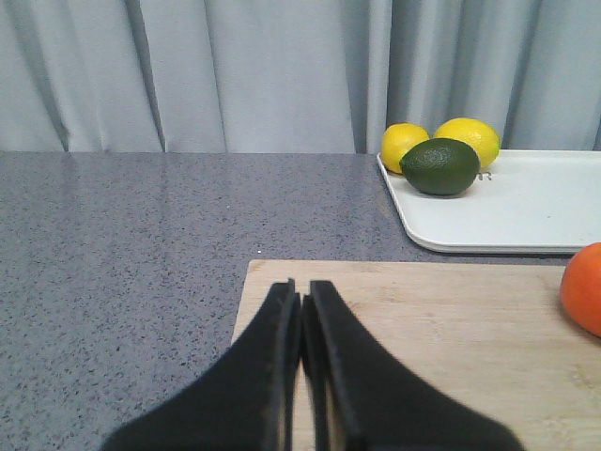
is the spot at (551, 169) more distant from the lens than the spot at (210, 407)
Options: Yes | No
Yes

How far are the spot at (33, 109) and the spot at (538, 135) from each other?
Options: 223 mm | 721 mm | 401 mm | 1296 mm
721 mm

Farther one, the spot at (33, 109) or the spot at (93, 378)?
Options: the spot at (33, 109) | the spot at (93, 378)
the spot at (33, 109)

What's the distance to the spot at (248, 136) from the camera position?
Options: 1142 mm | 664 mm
664 mm

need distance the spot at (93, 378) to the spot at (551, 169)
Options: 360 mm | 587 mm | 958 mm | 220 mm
587 mm

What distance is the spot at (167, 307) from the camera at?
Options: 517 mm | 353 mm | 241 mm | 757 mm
353 mm

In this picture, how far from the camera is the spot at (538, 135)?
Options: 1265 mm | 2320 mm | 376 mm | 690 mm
690 mm

